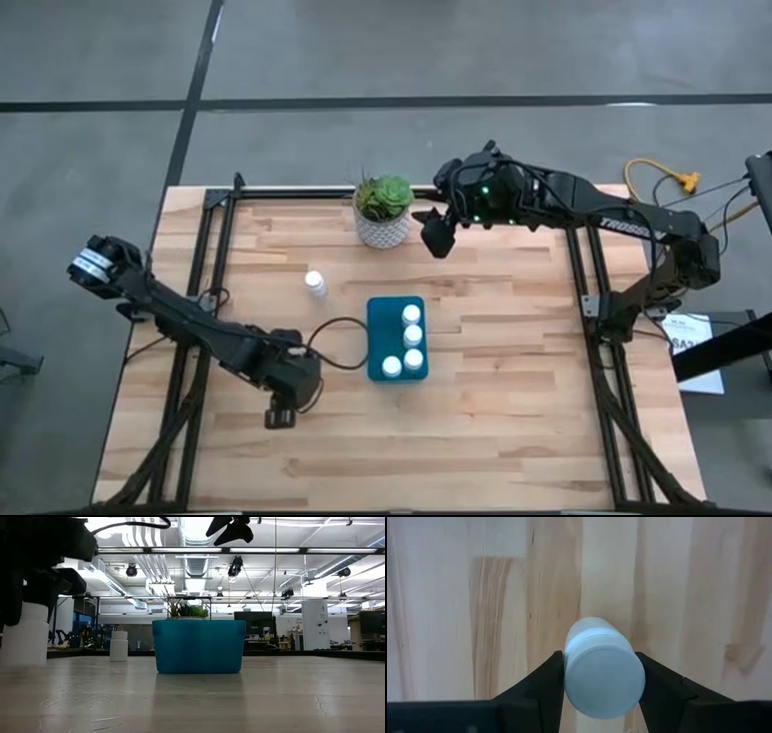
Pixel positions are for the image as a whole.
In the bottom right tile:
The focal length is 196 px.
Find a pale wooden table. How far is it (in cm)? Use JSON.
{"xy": [460, 607], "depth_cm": 15.2}
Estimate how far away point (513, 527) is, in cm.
14.7
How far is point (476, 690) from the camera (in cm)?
16.3
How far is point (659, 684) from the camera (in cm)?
7.4
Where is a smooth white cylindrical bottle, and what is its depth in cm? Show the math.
Location: (603, 673)
Endpoints: (564, 669), (643, 666)
Size in pixels = √((643 - 564)² + (669 - 666)²) = 79 px
Actual size ≈ 3.4 cm
Depth = focal length × actual size / size in pixels = 196 × 3.4 / 79 = 8.4 cm
